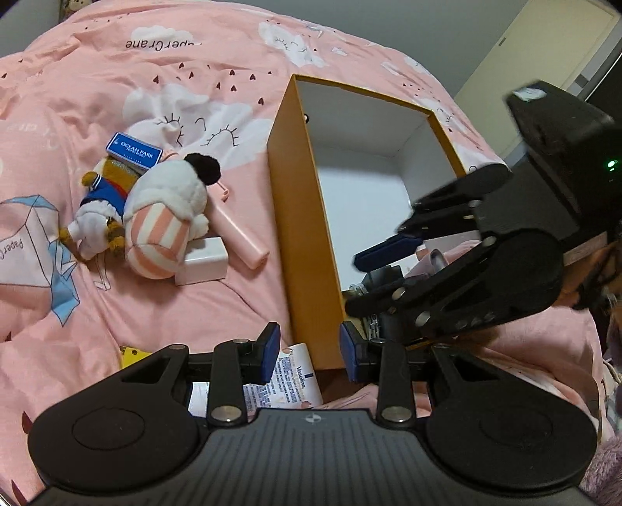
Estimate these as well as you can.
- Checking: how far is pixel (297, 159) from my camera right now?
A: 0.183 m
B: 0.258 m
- B
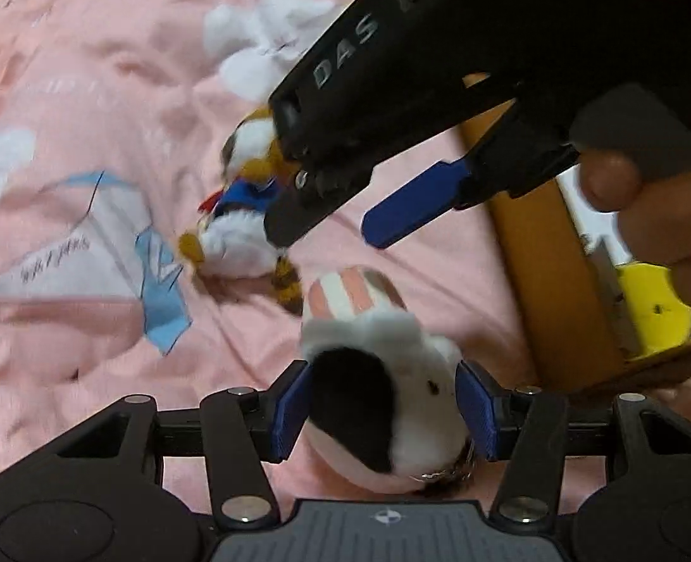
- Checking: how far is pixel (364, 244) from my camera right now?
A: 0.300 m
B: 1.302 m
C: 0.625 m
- A
